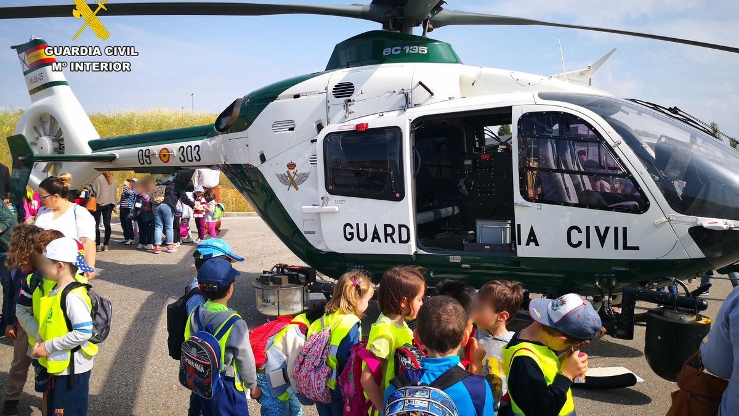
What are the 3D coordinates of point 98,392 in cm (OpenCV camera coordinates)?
(-231, 157, 420)

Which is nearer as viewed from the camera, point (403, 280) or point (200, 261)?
point (403, 280)

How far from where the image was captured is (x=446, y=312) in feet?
6.76

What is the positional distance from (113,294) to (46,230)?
14.0ft

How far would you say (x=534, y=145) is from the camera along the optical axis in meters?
4.56

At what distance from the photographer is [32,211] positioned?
28.0ft

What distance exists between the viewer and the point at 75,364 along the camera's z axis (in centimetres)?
302

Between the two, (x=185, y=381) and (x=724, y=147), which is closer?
(x=185, y=381)

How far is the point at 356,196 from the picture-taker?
5.32 meters

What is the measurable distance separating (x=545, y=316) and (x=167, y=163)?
22.3 ft

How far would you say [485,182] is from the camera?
6309 mm

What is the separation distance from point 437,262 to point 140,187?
7.68 meters

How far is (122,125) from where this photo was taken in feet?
94.1

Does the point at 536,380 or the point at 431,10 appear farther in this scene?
the point at 431,10

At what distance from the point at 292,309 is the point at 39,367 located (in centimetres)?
282

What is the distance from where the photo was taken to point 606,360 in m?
4.84

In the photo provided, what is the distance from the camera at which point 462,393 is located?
192 cm

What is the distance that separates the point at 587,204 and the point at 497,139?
2.69m

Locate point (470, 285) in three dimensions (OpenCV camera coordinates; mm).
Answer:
(1059, 805, 5148)

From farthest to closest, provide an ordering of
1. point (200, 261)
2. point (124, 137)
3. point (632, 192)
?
point (124, 137) > point (632, 192) > point (200, 261)

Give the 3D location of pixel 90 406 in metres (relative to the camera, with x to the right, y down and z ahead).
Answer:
(-2.24, 1.59, 3.95)

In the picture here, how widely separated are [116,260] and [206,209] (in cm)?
201

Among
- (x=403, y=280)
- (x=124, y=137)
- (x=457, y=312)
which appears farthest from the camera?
(x=124, y=137)
